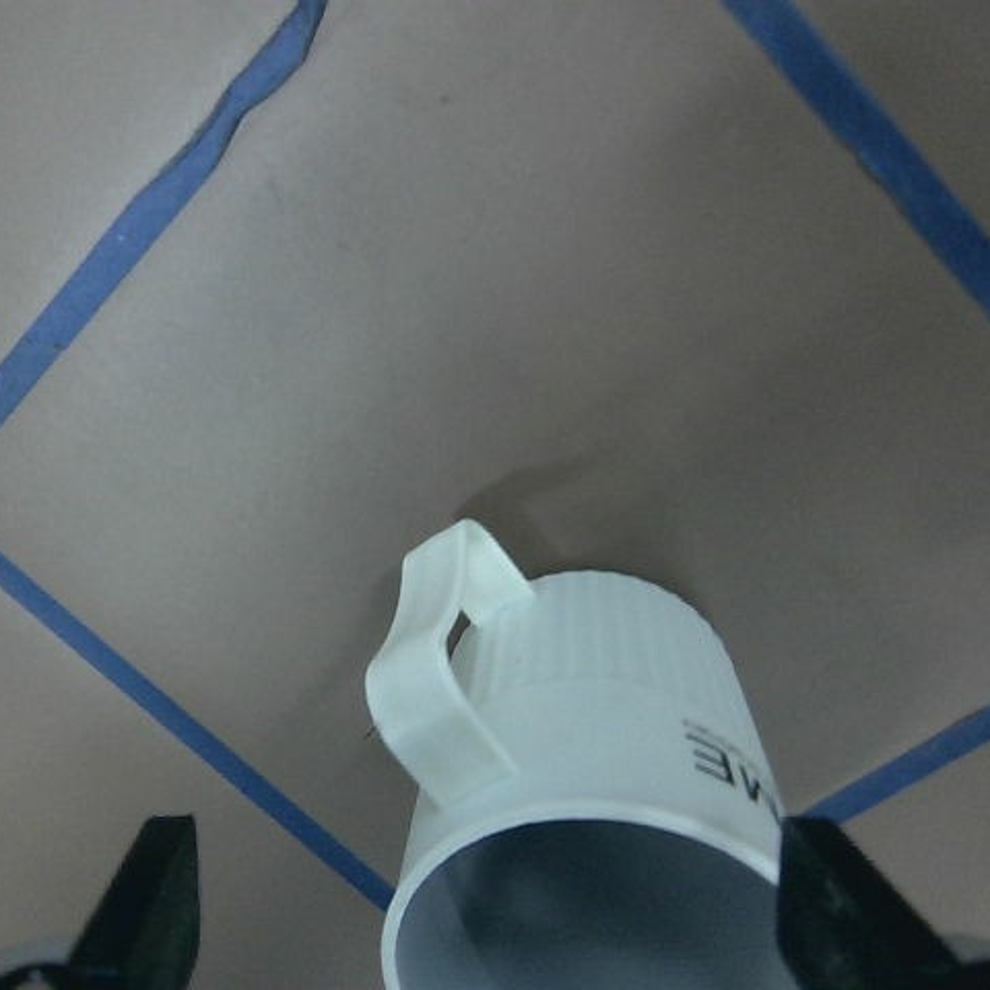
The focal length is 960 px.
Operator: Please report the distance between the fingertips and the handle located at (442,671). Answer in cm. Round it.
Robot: 3 cm.
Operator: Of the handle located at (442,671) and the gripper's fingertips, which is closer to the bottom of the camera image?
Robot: The gripper's fingertips.
